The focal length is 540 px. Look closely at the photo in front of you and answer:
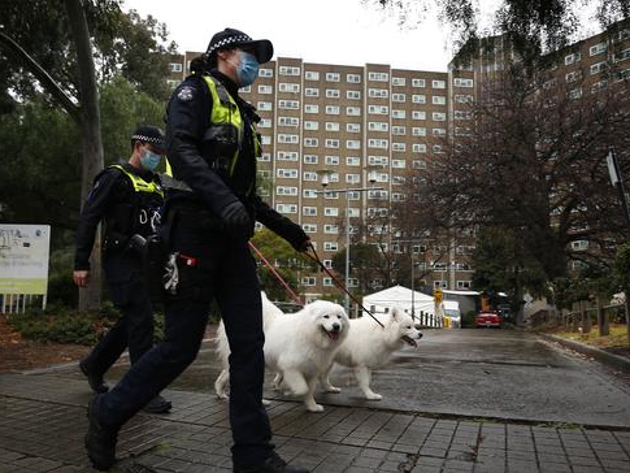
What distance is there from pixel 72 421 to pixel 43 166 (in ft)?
57.8

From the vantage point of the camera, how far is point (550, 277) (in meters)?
26.8

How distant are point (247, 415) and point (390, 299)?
3345 cm

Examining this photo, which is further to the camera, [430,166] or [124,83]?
[430,166]

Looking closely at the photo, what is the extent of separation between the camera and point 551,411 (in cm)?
458

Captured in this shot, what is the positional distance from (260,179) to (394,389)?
64.4ft

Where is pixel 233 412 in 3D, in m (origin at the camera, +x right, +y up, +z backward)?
(-0.40, -0.86, -2.65)

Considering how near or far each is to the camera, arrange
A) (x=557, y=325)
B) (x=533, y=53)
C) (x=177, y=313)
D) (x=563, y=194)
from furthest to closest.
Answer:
(x=563, y=194), (x=557, y=325), (x=533, y=53), (x=177, y=313)

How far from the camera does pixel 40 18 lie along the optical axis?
1181 cm

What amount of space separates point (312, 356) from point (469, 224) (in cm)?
2291

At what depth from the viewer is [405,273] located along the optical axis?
5328cm

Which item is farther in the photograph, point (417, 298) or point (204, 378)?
point (417, 298)

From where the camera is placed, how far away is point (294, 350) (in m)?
4.33

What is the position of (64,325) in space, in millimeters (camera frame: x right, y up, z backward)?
(-4037, -1432, -8667)

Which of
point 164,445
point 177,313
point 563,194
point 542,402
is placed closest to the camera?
point 177,313

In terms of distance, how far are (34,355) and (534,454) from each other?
6460 millimetres

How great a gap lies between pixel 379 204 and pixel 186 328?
50601mm

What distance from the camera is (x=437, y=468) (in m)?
2.99

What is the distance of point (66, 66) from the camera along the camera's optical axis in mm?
15481

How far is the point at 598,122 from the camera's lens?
23930mm

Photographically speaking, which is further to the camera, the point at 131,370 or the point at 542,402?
the point at 542,402

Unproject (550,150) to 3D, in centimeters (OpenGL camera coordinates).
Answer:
(1066, 392, -2495)

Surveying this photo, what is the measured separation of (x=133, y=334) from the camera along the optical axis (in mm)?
4098
